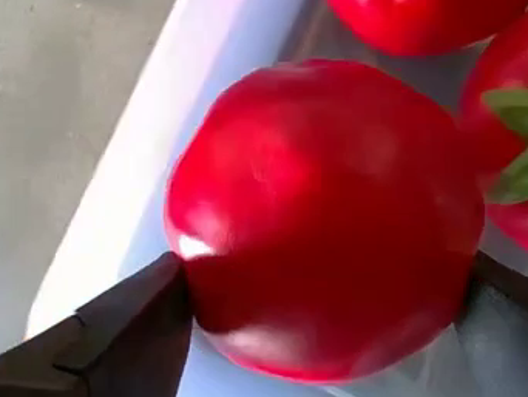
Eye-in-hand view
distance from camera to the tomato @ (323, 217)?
Around 3.3 inches.
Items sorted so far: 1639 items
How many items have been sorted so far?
1639 items
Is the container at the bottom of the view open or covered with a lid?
open, no lid visible
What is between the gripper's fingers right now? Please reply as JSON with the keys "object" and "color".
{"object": "tomato", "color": "red"}
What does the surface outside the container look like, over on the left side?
It is a plain greyish surface.
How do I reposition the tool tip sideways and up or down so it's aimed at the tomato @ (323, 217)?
Left: 0.1 inches / up: 0.9 inches.
